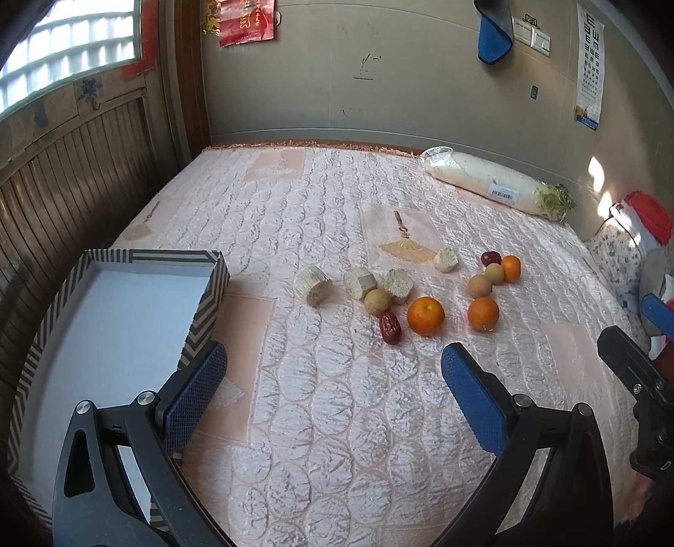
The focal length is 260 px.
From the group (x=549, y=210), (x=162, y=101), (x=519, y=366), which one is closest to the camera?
(x=519, y=366)

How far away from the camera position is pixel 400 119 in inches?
25.25

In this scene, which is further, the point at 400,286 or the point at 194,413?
the point at 400,286

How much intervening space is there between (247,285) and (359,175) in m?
0.289

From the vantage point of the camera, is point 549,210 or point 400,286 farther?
point 549,210

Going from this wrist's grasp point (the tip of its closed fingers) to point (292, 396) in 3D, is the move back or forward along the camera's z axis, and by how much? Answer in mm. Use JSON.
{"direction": "forward", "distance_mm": 48}

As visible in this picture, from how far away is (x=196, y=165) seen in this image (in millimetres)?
467

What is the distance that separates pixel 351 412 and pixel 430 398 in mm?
64

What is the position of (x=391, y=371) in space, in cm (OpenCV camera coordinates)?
(4.6, 7.7, 19.4)

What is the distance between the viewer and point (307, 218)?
1.093 feet

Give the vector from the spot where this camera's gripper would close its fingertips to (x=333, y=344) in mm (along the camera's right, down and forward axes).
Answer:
(1, 23, 79)

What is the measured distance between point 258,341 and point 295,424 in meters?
0.077

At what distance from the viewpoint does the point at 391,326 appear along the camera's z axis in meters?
0.208

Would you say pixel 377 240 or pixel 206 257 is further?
pixel 377 240

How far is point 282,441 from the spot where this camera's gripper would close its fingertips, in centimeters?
9.2

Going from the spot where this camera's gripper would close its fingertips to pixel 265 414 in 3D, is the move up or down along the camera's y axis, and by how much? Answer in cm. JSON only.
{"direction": "down", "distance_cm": 6.8}

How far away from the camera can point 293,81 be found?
22.30 inches

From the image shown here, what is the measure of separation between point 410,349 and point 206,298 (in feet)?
0.587

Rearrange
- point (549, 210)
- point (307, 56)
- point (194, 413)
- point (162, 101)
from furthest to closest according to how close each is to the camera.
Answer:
point (307, 56)
point (162, 101)
point (549, 210)
point (194, 413)

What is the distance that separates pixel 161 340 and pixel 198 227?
0.175 m

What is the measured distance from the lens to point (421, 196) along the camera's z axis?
0.395 meters

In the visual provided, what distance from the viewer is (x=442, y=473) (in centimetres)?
13.4

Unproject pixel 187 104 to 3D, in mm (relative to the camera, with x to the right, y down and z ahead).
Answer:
(-404, -474, 517)

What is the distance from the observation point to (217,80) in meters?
0.541

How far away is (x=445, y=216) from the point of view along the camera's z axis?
356 millimetres

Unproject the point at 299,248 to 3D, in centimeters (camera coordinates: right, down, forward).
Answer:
(-3.8, -3.0, 29.3)

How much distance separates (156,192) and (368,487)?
2.336ft
